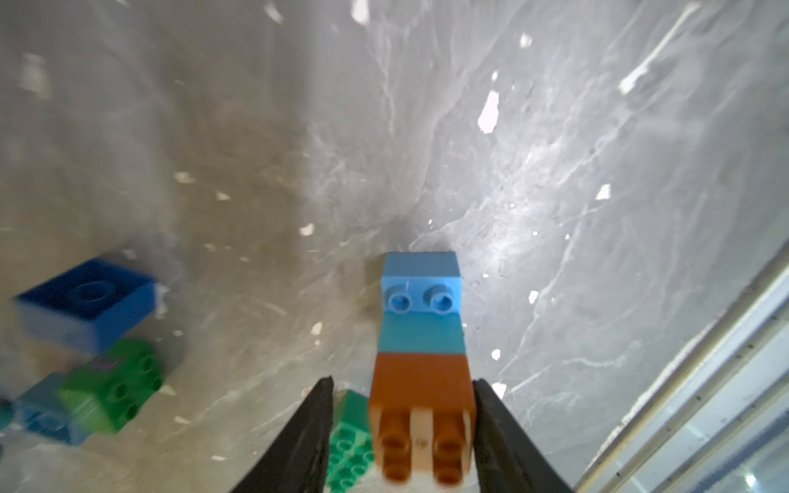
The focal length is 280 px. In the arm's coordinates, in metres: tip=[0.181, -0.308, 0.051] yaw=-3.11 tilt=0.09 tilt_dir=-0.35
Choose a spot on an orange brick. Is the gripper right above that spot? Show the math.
Orange brick: at (423, 406)
Spot straight below the gripper: (396, 395)
Gap right in the image ≈ 0.008 m
Gap up in the image ≈ 0.011 m (as if seen from straight overhead; perspective puts the point's pixel below the landing spot)
Image right, in the arm's axes = (cos(yaw), sin(yaw)) = (cos(-3.11), sin(-3.11)) = (-1.000, -0.032)
Image up, in the arm's axes = (-sin(yaw), cos(yaw)) = (0.032, -1.000)
Move = gap right × image right + gap up × image up = 0.008 × (-1.000, -0.032) + 0.011 × (0.032, -1.000) = (-0.008, -0.011) m
New position = tip + move = (0.181, -0.308) + (-0.008, -0.011) = (0.173, -0.319) m
Distance to move = √((-0.008)² + (-0.011)²) = 0.014 m
Lined up (within 0.02 m)? 0.014 < 0.02, so yes
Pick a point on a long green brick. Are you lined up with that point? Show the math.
Long green brick: at (105, 391)
Spot straight below the gripper: (396, 395)
Gap right in the image ≈ -0.151 m
Gap up in the image ≈ -0.038 m
Image right, in the arm's axes = (cos(yaw), sin(yaw)) = (cos(-3.11), sin(-3.11)) = (-1.000, -0.032)
Image up, in the arm's axes = (-sin(yaw), cos(yaw)) = (0.032, -1.000)
Move = gap right × image right + gap up × image up = -0.151 × (-1.000, -0.032) + (-0.038) × (0.032, -1.000) = (0.150, 0.043) m
New position = tip + move = (0.181, -0.308) + (0.150, 0.043) = (0.331, -0.265) m
Distance to move = √(0.150² + 0.043²) = 0.156 m
Lined up (within 0.02 m)? 0.156 ≥ 0.02, so no
